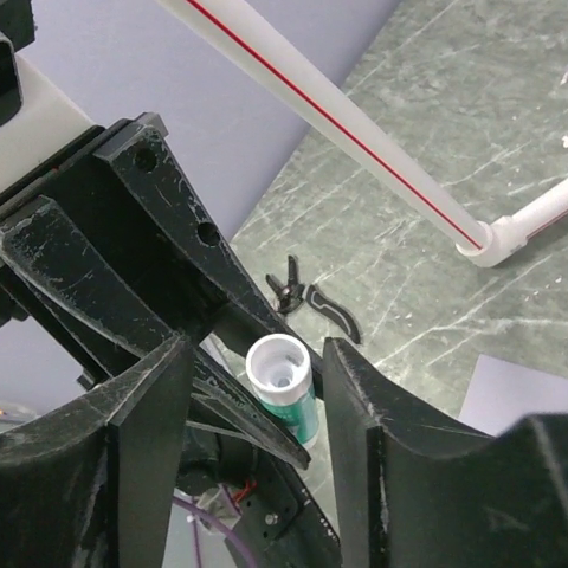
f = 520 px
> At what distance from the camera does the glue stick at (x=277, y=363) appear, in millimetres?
The depth is 161 mm.
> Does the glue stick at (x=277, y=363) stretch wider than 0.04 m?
nope
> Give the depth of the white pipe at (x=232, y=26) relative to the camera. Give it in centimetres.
About 23.4 cm from the camera.
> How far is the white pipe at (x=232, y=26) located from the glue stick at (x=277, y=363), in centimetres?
About 16.1 cm.
